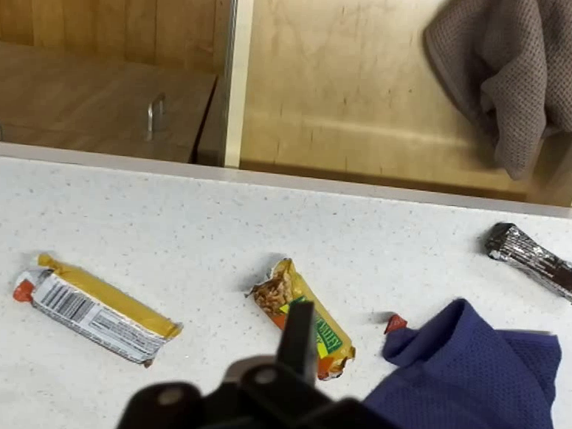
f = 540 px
What's the real length of the yellow-white bar at (97, 310), longest dimension in cm? -> approx. 11.9 centimetres
Let me know the depth of the crumpled blue cloth. (Unit: cm) -> approx. 50.1 centimetres
Any idea how far the crumpled blue cloth at (481, 368) is from the dark brown bar at (537, 263) in cm? -> approx. 11.0 centimetres
Quick check: width of the yellow-white bar at (97, 310) in cm? -> approx. 4.5 centimetres
Determine the distance from the yellow-white bar at (97, 310) to the yellow-green granola bar at (329, 333). (Unit: cm) -> approx. 18.8 centimetres
